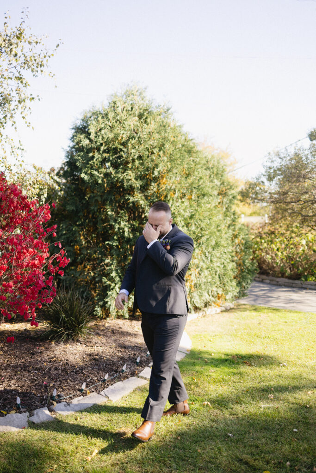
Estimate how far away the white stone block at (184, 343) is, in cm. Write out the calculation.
Edges: (186, 332), (180, 351)
Real size ≈ 31.4 cm
Apparent size = √((186 - 180)² + (351 - 332)²) = 20 px
Focal length ≈ 340 px
Distance from the camera = focal length · real size / apparent size = 340 · 31.4 / 20 = 533.8 cm
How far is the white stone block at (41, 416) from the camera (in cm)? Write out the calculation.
Edges: (29, 420), (52, 415)
Real size ≈ 21.5 cm
Apparent size = √((52 - 29)² + (420 - 415)²) = 24 px
Distance from the camera = focal length · real size / apparent size = 340 · 21.5 / 24 = 304.6 cm
